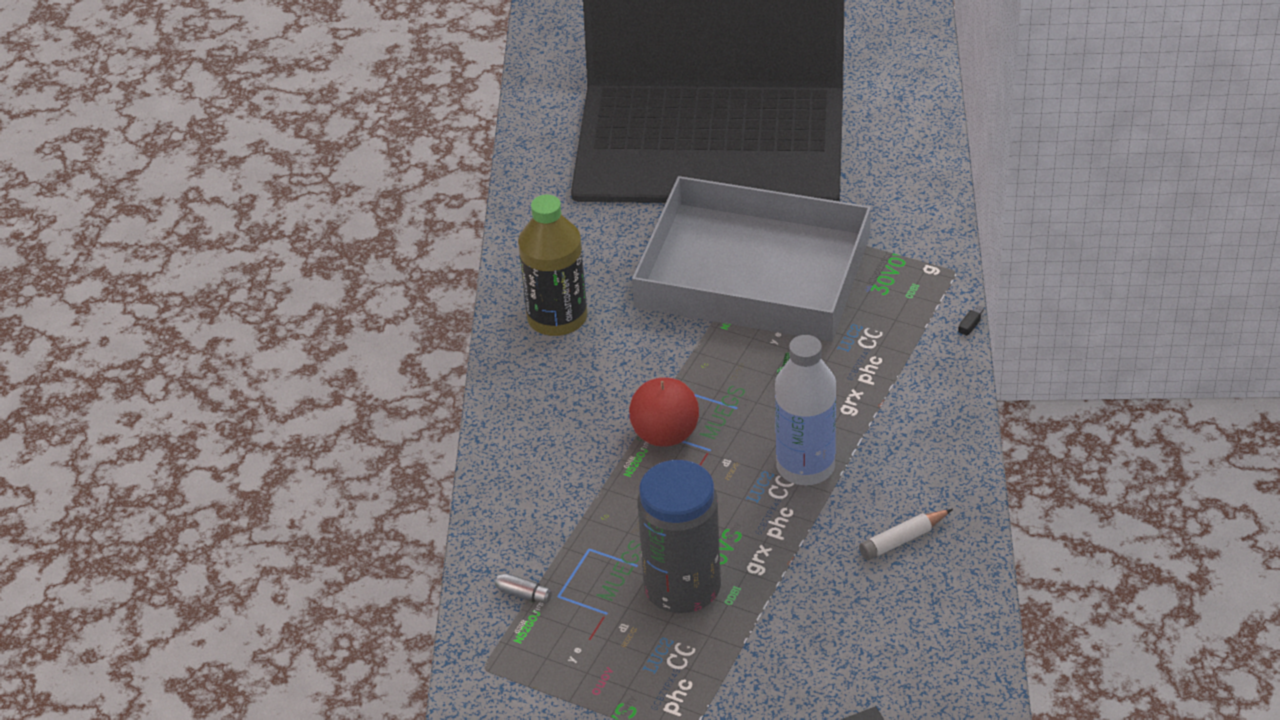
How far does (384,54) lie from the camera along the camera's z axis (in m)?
4.178

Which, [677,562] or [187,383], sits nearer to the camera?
[677,562]

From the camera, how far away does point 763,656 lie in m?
2.152

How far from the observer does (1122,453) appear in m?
3.397

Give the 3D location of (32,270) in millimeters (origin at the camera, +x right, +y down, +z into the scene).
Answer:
(-989, -146, 3807)

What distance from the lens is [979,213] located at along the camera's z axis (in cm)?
361.9

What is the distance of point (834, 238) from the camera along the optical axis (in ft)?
8.378

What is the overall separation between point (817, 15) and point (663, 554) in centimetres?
81.4

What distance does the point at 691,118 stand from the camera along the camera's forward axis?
2703 mm

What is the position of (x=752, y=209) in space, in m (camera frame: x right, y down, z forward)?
(0.124, -0.166, 2.580)

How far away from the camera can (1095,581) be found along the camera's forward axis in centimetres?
322.8

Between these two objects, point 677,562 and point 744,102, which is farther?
point 744,102

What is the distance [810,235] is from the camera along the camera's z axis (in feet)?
8.396

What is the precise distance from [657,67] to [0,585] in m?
1.285

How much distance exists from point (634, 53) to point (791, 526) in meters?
0.714

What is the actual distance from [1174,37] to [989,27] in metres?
0.446

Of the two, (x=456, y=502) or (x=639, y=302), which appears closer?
(x=456, y=502)
